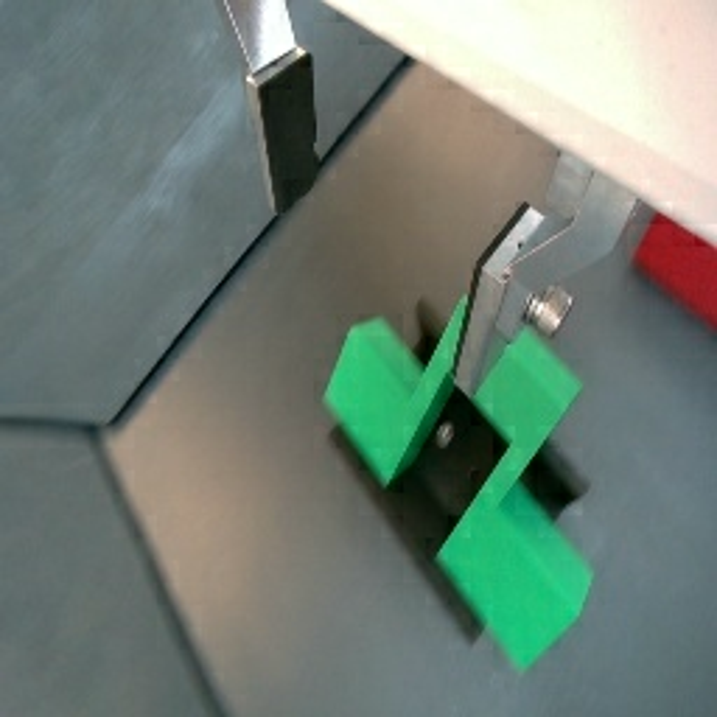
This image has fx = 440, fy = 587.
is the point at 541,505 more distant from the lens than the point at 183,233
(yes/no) No
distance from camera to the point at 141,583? 308 mm
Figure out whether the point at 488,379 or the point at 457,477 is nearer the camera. The point at 488,379
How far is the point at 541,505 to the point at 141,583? 274 mm
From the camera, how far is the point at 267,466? 318 mm
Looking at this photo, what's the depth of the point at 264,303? 352 mm
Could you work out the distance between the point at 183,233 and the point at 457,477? 249 mm
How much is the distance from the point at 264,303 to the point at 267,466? 98 mm
